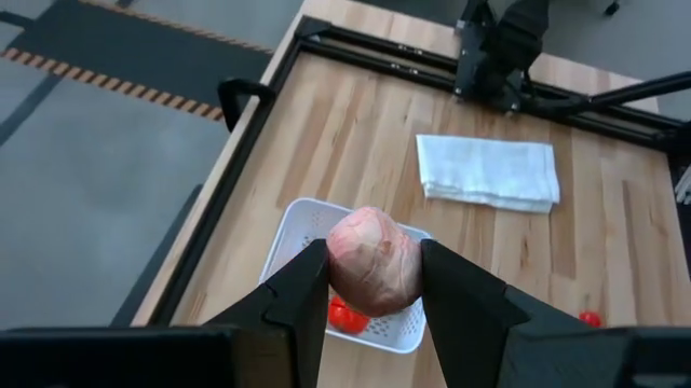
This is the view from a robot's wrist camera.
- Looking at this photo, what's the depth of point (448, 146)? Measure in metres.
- 0.599 m
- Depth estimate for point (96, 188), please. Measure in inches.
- 57.2 in
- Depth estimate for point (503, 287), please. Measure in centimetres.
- 7.3 cm
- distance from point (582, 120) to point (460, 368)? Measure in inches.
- 28.7 in
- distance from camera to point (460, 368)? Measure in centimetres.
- 7.6 cm
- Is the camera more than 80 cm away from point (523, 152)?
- no
